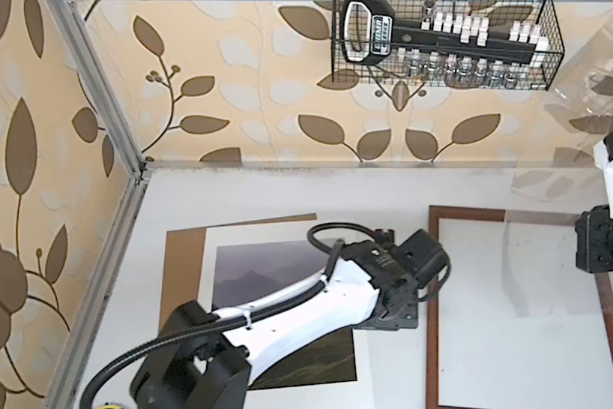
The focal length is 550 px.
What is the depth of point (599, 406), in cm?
88.9
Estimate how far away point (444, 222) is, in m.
1.129
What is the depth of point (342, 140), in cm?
121.8
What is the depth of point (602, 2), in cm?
97.6
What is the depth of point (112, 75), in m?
1.088
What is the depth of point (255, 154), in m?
1.242
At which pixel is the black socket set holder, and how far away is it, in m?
(370, 31), 0.864 m
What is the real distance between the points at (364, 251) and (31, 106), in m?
0.642
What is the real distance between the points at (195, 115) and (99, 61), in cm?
20.2
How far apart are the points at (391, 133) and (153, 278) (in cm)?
57.4
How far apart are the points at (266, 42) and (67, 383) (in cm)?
70.4
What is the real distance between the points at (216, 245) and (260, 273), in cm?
11.3
